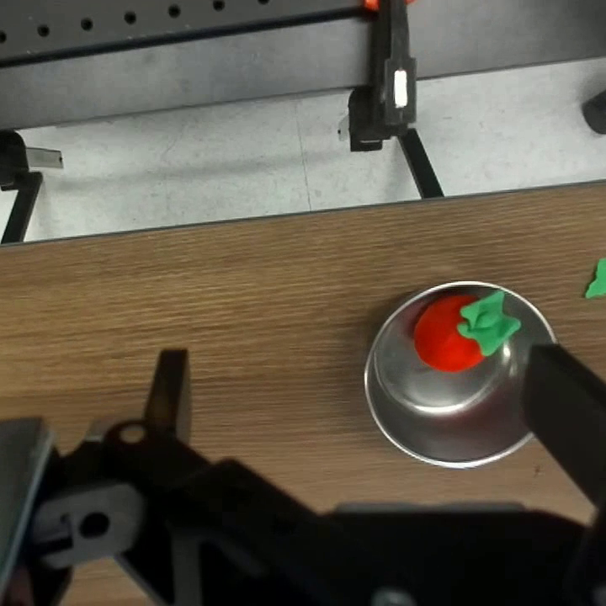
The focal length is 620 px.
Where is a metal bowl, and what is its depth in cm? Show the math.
Pixel: (445, 413)
Opposite edges: (431, 462), (479, 282)
Span in the image = sqrt((479 - 431)**2 + (462 - 282)**2) = 186 px
Actual span ~ 12.4 cm
Depth = focal length * actual span / span in the image = 620 * 12.4 / 186 = 41.3 cm
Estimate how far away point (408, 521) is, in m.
0.094
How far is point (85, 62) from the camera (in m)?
0.368
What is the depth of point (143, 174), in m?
1.097
